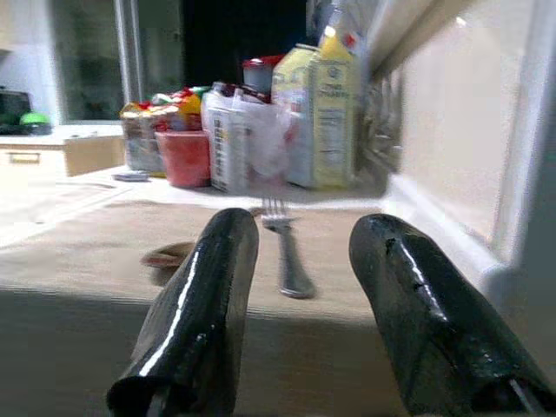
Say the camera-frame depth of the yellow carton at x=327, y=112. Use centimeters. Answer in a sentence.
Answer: From the lens, the yellow carton at x=327, y=112 is about 49.9 cm away.
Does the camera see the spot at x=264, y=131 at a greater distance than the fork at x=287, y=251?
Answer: Yep.
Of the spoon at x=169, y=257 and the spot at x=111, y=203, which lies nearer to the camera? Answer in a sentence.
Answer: For the spoon at x=169, y=257 versus the spot at x=111, y=203, closer to the camera is the spoon at x=169, y=257.
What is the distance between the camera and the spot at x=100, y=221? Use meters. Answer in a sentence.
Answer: Seen from the camera, the spot at x=100, y=221 lies at a depth of 0.363 m.
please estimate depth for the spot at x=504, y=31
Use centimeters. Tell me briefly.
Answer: The spot at x=504, y=31 sits 17.4 cm from the camera.
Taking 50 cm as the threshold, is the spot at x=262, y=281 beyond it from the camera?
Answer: Nope.
